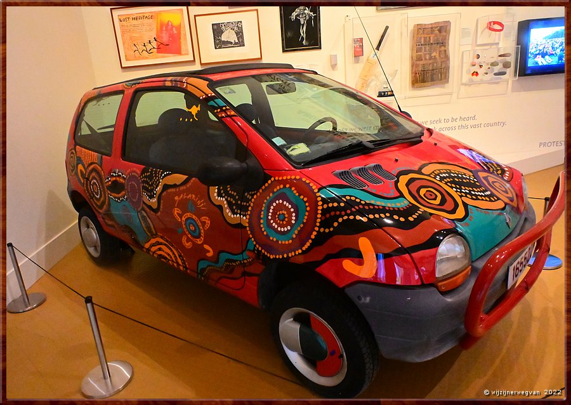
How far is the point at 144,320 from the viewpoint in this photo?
7.32ft

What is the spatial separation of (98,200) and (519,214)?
2240 mm

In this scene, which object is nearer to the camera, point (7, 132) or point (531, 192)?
point (7, 132)

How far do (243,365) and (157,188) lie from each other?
937mm

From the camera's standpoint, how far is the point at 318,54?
3221mm

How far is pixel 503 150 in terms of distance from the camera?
11.9ft

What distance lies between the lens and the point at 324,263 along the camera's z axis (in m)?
1.39

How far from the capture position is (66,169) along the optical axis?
2840mm

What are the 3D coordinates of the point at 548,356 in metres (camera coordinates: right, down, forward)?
(1.14, 0.67, 1.74)

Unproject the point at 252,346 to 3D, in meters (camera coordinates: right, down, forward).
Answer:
(-0.16, 0.70, 1.94)

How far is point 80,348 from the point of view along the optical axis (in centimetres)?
207

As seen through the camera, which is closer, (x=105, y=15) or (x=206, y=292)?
(x=206, y=292)

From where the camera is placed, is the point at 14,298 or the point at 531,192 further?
the point at 531,192

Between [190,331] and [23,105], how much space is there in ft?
6.21

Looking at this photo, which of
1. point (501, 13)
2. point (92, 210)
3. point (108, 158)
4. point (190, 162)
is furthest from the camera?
point (501, 13)

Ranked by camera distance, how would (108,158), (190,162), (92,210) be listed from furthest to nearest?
(92,210)
(108,158)
(190,162)

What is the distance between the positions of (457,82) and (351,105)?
5.63 feet

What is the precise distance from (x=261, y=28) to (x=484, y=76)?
6.20 ft

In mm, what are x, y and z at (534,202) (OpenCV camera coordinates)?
(1855, 2, 2982)

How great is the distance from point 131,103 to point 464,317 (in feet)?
6.32

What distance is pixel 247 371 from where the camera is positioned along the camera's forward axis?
1.81 metres

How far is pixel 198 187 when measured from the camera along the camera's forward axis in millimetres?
1766

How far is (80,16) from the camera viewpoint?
289 cm
